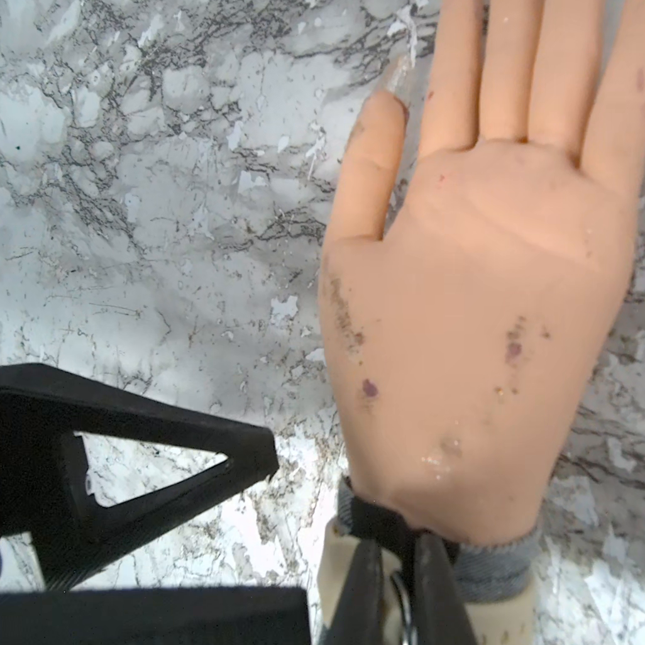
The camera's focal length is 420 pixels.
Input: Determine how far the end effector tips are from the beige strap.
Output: 26 millimetres.
